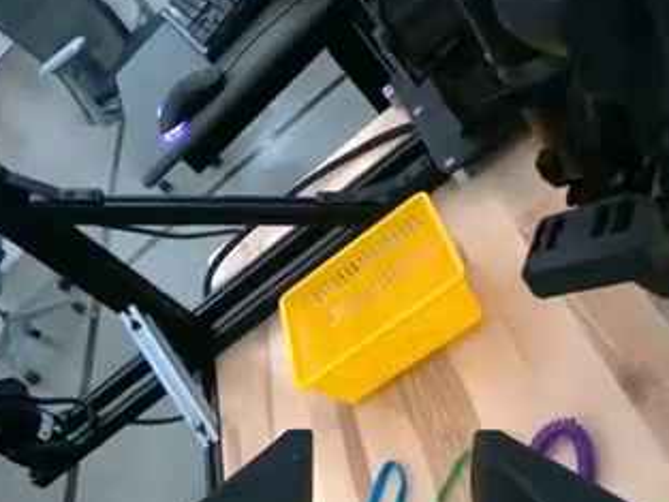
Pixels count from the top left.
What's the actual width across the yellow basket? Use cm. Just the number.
15.9
